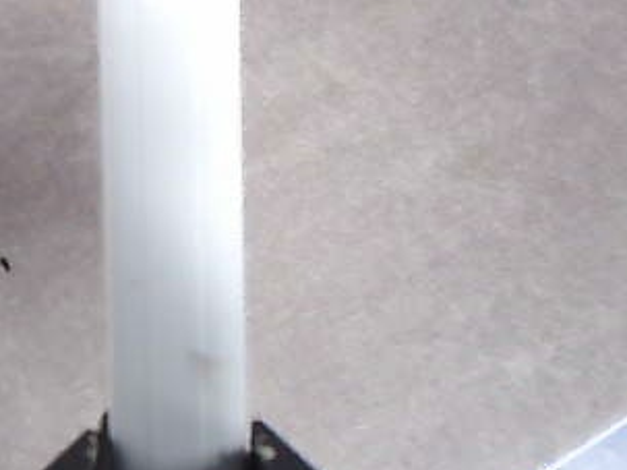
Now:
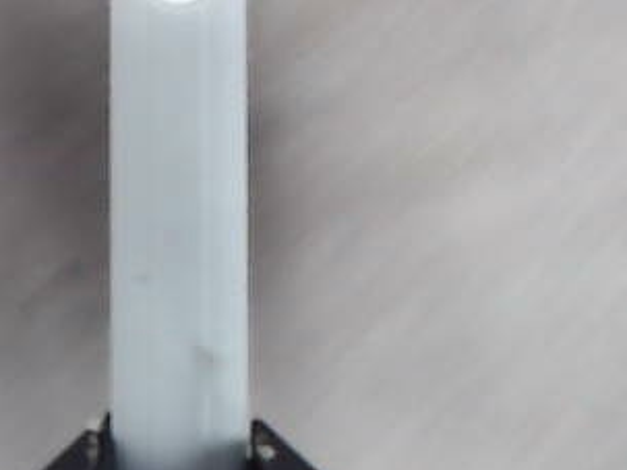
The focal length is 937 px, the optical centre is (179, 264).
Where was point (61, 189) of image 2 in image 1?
out of view
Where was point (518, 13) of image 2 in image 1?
out of view
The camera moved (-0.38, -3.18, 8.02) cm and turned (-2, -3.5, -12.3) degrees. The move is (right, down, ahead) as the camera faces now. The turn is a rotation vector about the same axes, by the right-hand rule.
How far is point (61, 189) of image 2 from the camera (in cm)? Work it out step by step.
Match in image 1: out of view, so can't triangulate
Depth by eye ≈ 25.3 cm
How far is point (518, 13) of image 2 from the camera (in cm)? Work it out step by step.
Match in image 1: out of view, so can't triangulate
Depth by eye ≈ 27.3 cm
